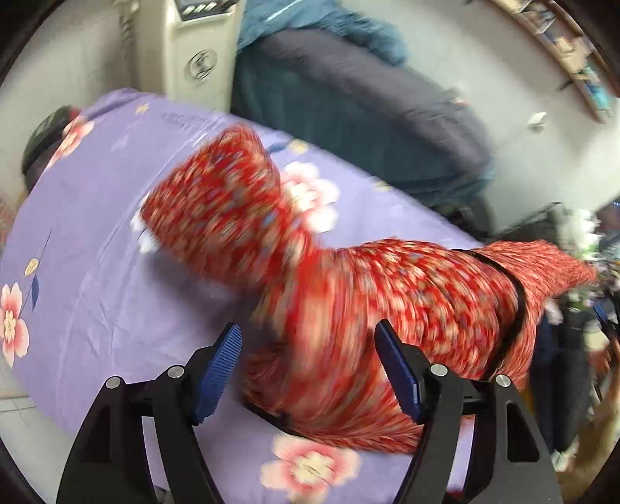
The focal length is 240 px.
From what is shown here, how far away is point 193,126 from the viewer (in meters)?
0.43

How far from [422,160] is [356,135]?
31.3 centimetres

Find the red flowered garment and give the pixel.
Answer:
[349, 302]

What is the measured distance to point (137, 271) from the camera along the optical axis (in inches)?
11.93

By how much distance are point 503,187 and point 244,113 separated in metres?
1.73

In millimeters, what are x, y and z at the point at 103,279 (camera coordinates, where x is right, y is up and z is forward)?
(-328, -28, 276)

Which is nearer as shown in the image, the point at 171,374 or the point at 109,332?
the point at 171,374

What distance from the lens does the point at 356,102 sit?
2.665 feet

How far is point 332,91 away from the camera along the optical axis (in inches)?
33.14

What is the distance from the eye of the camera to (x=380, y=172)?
1008mm

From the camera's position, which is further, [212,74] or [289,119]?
[289,119]

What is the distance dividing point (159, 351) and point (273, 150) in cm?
42.6

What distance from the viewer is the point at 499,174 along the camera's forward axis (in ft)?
3.67

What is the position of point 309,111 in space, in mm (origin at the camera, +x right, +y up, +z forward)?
(1, 723, 996)

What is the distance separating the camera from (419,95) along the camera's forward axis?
0.83 meters

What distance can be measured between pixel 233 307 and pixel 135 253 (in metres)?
0.19

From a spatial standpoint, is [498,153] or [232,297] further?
[498,153]

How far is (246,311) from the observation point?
343 millimetres
